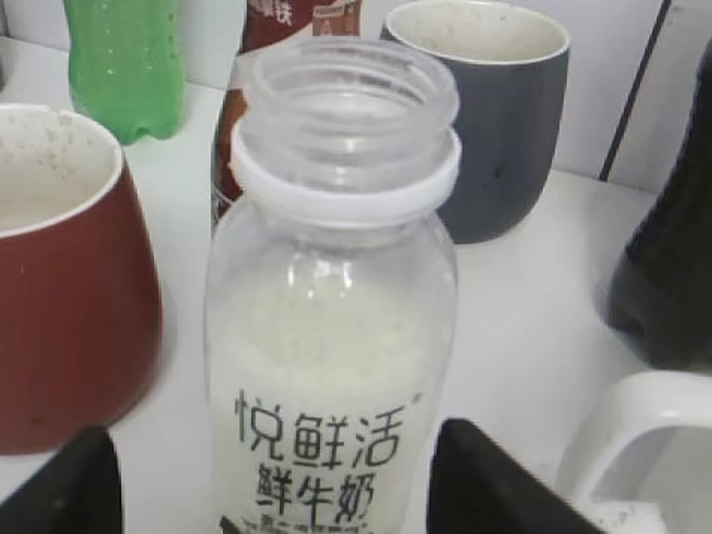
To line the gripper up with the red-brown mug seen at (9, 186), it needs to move 9 centimeters left.
